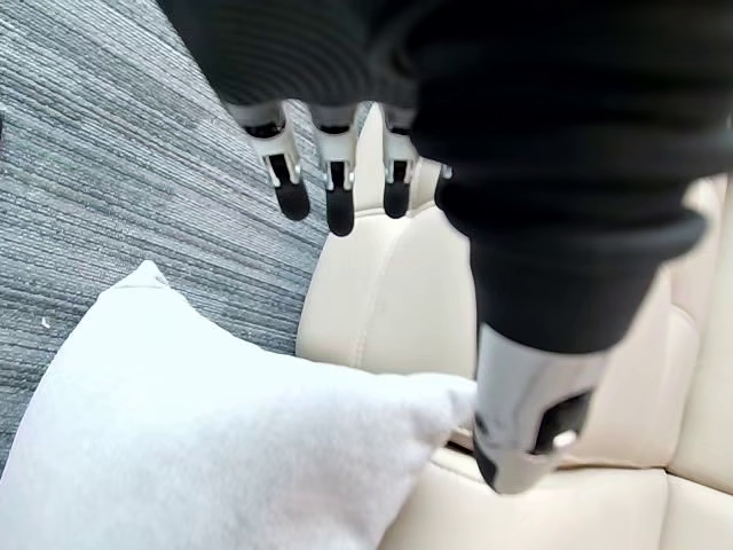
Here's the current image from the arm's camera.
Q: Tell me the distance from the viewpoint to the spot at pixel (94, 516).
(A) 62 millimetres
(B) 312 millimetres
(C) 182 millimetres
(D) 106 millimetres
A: (C) 182 millimetres
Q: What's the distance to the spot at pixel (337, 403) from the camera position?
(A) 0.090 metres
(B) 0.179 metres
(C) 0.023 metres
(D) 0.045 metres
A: (B) 0.179 metres
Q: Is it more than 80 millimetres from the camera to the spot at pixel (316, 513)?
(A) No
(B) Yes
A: (B) Yes
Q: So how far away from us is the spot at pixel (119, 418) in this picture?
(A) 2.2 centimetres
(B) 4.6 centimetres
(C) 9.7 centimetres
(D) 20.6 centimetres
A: (D) 20.6 centimetres
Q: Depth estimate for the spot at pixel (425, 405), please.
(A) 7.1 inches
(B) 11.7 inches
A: (A) 7.1 inches
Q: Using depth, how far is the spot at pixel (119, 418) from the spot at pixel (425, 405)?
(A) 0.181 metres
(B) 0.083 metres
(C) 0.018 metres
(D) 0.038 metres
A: (A) 0.181 metres
